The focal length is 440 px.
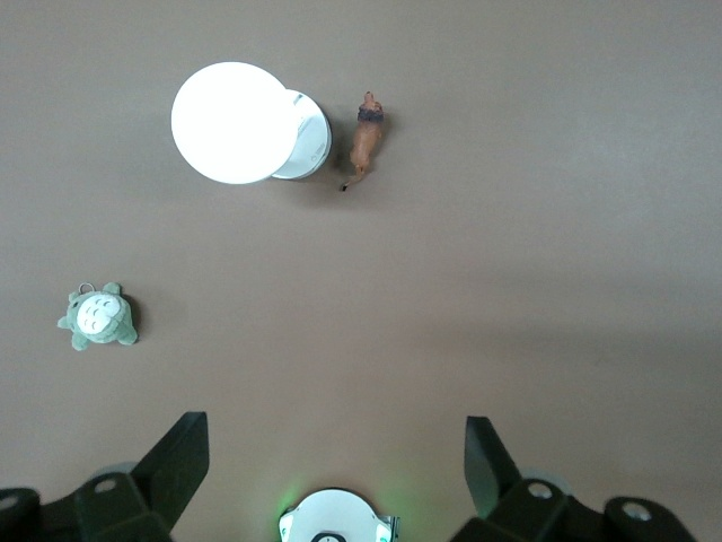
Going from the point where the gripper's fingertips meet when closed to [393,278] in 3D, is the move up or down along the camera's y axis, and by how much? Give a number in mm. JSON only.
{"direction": "up", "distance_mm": 59}

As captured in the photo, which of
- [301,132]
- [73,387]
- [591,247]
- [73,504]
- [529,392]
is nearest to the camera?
[73,504]

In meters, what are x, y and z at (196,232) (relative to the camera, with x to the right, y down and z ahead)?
(-0.254, -0.066, 0.661)

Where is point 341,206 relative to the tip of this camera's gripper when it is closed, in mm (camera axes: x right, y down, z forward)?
(-24, -164, 478)

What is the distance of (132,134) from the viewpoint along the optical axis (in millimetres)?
638

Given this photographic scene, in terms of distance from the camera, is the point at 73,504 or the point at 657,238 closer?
the point at 73,504

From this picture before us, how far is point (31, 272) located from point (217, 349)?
0.318m

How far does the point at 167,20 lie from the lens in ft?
1.988

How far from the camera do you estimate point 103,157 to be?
2.122 ft

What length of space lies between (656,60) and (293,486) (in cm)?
83.5

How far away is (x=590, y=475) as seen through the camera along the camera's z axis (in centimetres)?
69.9

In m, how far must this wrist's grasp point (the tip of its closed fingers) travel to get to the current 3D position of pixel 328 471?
0.620

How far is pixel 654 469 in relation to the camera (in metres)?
0.691

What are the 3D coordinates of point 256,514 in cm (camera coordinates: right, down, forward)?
(-18.6, 41.1, 74.8)

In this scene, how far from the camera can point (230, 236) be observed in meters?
0.660

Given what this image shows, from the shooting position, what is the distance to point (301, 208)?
646 mm

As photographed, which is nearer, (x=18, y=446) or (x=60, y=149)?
(x=60, y=149)

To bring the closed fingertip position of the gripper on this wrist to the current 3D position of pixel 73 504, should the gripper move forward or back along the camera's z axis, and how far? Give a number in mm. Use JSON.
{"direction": "back", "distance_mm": 65}

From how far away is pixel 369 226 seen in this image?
2.116 feet

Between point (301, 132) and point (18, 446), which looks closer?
point (301, 132)

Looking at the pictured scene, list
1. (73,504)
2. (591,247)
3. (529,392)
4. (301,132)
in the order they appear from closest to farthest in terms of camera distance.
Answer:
1. (73,504)
2. (301,132)
3. (591,247)
4. (529,392)

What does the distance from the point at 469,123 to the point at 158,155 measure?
0.454m

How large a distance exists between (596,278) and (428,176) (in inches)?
11.40

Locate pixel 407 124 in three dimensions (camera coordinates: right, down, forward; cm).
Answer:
(6.1, -21.3, 61.5)

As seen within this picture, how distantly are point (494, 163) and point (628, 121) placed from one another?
0.621 ft

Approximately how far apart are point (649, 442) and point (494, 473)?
0.733 m

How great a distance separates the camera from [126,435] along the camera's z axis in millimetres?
734
